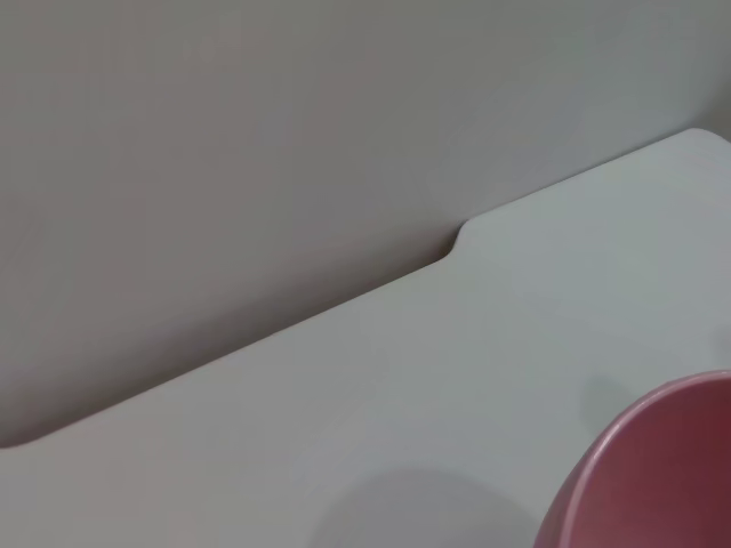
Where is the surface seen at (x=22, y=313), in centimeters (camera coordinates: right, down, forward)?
(-15.8, 1.7, 33.0)

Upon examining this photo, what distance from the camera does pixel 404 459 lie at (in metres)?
0.385

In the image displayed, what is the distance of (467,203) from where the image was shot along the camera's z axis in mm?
536

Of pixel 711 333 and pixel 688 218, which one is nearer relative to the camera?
pixel 711 333

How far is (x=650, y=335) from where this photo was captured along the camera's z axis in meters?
0.497

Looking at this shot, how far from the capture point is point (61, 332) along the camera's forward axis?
354 mm

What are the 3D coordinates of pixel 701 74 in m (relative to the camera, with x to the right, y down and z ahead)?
(0.324, -0.191, 0.663)

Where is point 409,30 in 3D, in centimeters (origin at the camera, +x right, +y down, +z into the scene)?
(2.7, -12.9, 36.5)

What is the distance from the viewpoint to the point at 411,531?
0.356 meters

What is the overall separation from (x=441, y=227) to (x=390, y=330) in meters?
0.117

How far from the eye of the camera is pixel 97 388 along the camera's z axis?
40.0 centimetres

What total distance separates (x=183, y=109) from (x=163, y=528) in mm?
197

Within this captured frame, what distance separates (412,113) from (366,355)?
5.92 inches

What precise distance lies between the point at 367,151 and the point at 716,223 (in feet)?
1.225

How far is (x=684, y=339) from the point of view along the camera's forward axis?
19.66 inches

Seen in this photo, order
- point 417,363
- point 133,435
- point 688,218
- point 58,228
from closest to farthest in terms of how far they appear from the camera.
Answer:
point 58,228 < point 133,435 < point 417,363 < point 688,218

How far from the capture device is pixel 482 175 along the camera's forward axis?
1.707 ft

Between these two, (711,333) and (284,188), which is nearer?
(284,188)

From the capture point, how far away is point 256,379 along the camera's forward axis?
406 millimetres

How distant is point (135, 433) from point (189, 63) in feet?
0.632

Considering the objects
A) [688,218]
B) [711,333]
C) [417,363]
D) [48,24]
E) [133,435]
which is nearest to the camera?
[48,24]

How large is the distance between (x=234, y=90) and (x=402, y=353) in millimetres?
200

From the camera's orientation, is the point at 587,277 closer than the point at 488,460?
No
